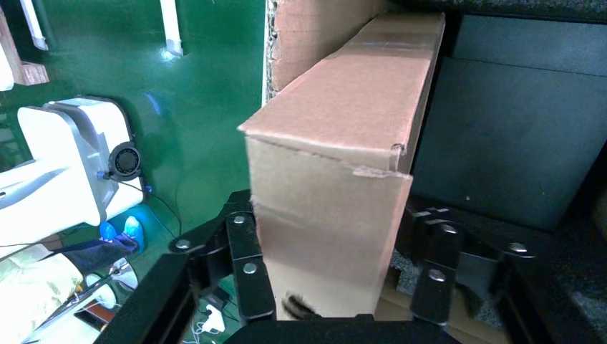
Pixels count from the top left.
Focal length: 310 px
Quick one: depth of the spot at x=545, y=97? approx. 31.5 cm
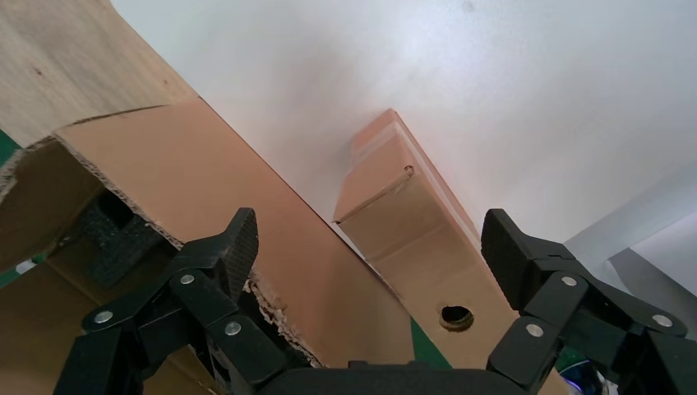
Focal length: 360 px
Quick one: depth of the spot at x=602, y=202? approx. 41.6 cm
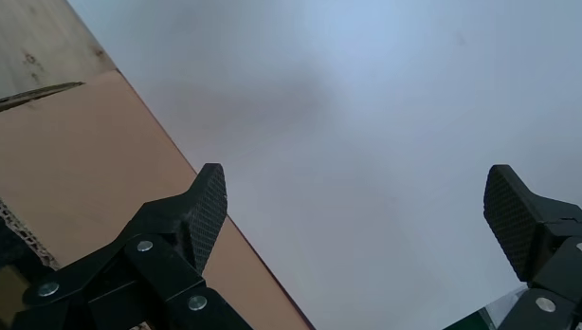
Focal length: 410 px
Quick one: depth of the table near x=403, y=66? approx. 33.8 cm
